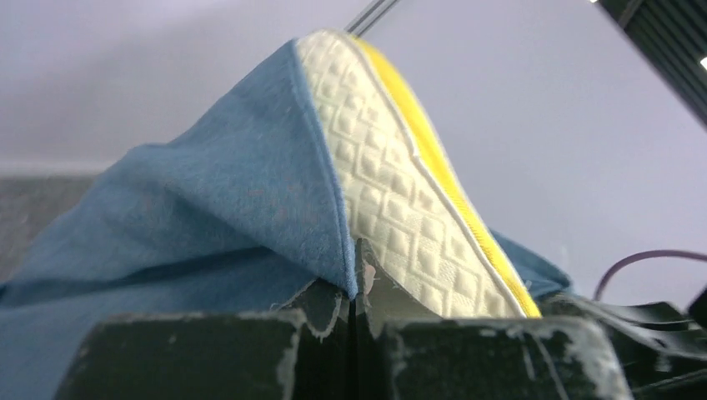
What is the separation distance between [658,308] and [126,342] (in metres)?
0.334

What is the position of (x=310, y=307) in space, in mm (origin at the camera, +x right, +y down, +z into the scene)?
(-11, 24, 80)

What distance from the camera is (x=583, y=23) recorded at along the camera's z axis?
661 mm

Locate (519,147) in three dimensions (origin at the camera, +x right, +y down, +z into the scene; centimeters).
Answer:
(32.0, -10.6, 71.6)

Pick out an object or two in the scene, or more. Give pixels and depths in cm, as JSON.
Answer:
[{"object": "pillowcase", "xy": [250, 183], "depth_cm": 15.2}, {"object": "quilted pillow", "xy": [400, 225], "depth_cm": 14.7}]

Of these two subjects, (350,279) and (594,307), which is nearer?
(350,279)

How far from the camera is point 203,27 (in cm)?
61.5

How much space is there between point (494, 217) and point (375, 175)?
64.8 cm

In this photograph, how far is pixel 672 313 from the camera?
0.827 feet

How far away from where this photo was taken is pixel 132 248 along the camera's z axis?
182mm

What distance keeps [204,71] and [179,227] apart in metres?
0.633

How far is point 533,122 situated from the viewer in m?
0.704

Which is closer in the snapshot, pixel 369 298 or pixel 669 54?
pixel 369 298

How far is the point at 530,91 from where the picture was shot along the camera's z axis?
702 millimetres

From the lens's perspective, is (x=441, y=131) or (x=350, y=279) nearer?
(x=350, y=279)

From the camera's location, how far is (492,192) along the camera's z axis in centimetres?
74.1

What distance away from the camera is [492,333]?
0.106 feet

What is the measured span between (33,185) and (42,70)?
0.234 metres
